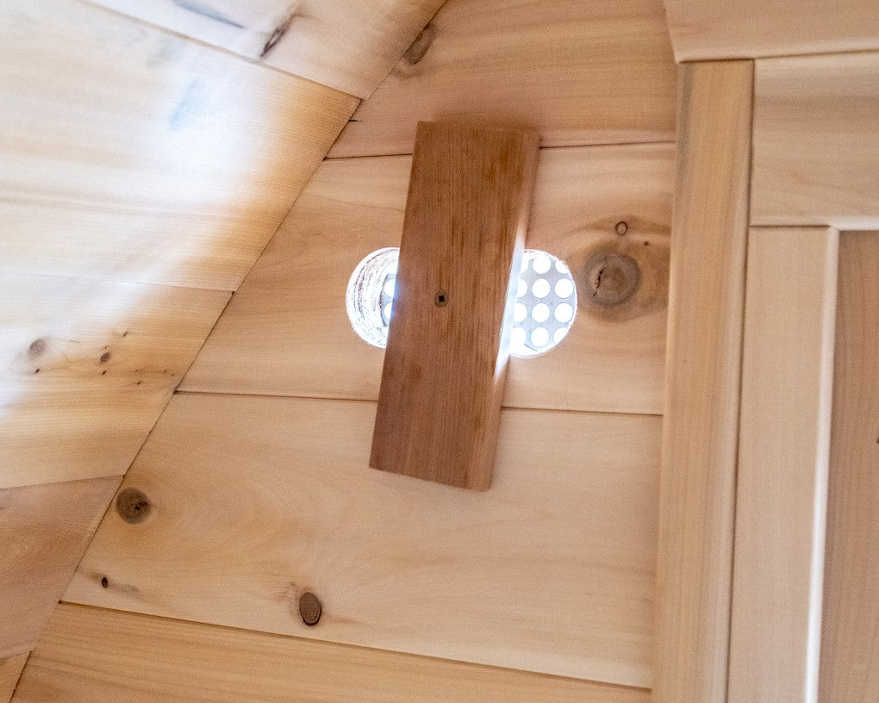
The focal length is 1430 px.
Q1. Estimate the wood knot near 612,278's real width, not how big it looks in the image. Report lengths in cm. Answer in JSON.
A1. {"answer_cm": 3.5}

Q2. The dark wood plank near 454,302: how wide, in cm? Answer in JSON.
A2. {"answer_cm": 7.0}

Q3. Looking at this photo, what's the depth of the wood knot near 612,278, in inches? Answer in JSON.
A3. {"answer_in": 34.9}

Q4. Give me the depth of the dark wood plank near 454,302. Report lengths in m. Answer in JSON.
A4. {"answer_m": 0.887}

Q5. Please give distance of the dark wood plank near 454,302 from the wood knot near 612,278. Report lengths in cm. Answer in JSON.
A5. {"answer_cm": 9.9}

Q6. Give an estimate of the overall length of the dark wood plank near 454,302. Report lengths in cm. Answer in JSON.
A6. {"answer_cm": 22.1}

